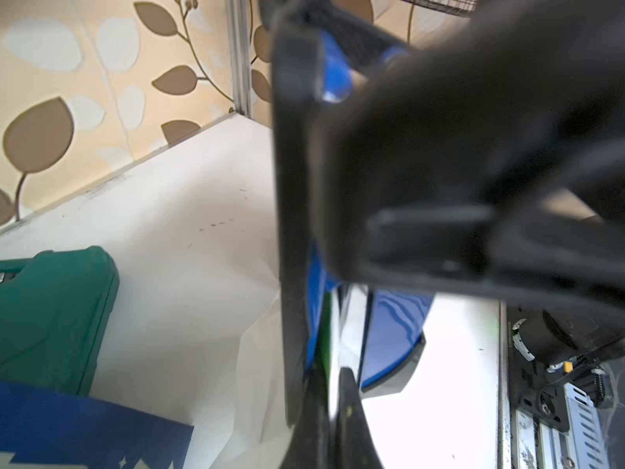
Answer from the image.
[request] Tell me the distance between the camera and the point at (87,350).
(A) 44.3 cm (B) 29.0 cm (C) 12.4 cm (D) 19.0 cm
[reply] B
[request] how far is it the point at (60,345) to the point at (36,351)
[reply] 1.7 cm.
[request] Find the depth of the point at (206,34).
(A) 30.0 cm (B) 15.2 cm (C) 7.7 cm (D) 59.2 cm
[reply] D
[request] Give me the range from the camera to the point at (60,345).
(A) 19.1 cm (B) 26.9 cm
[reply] B
